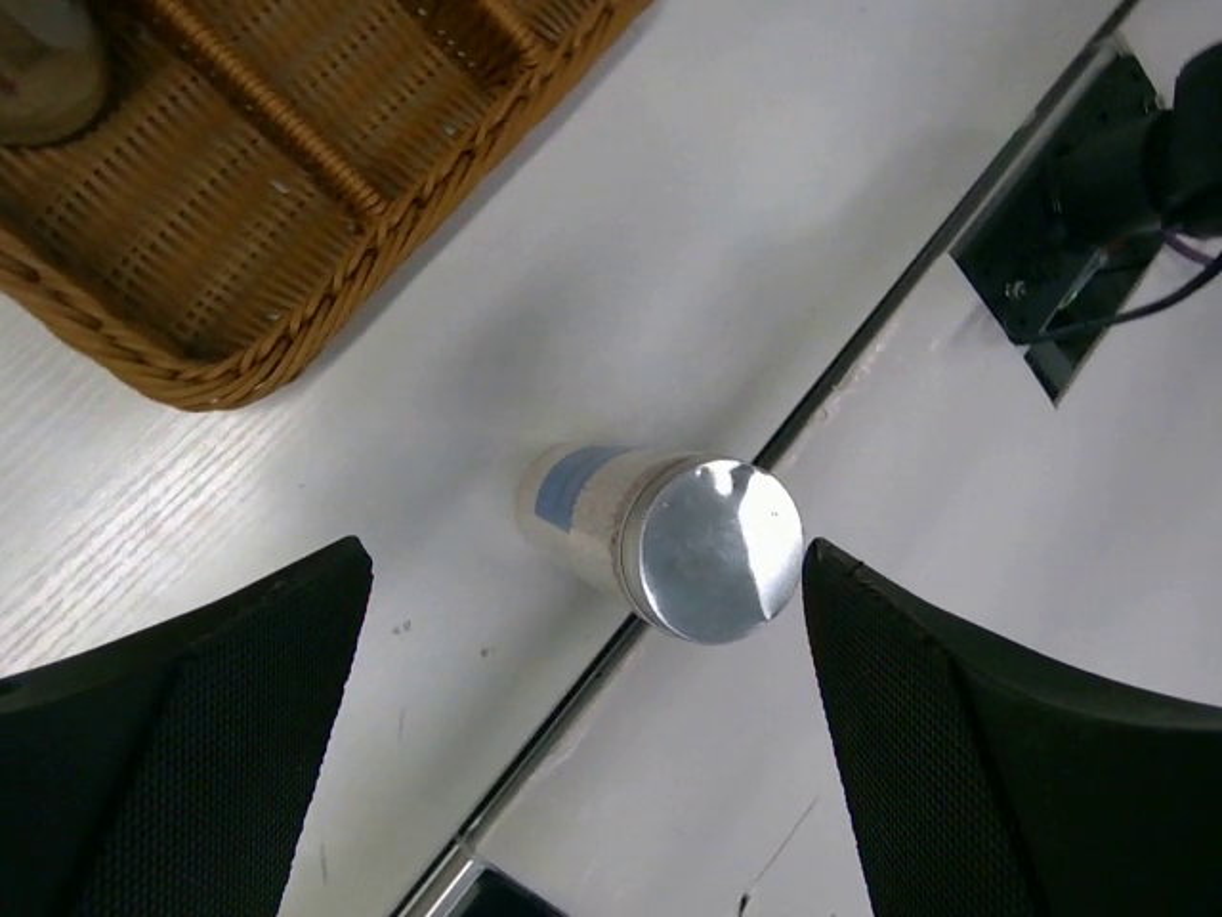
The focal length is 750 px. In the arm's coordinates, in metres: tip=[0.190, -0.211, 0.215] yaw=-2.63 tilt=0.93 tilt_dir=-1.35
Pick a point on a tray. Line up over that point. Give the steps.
Tray: at (230, 211)
Going straight down, the gripper lands at: (438, 499)
Gap right in the picture ≈ -0.086 m
Gap up in the picture ≈ 0.117 m
Picture right, in the arm's axes = (cos(yaw), sin(yaw)) = (cos(-2.63), sin(-2.63)) = (-0.872, -0.490)
Picture up, in the arm's axes = (-sin(yaw), cos(yaw)) = (0.490, -0.872)
Move = gap right × picture right + gap up × picture up = -0.086 × (-0.872, -0.490) + 0.117 × (0.490, -0.872) = (0.132, -0.060) m
New position = tip + move = (0.190, -0.211) + (0.132, -0.060) = (0.322, -0.271) m
Length of the move = √(0.132² + (-0.060)²) = 0.145 m
Lined up to begin with (within 0.02 m)? 0.145 ≥ 0.02, so no
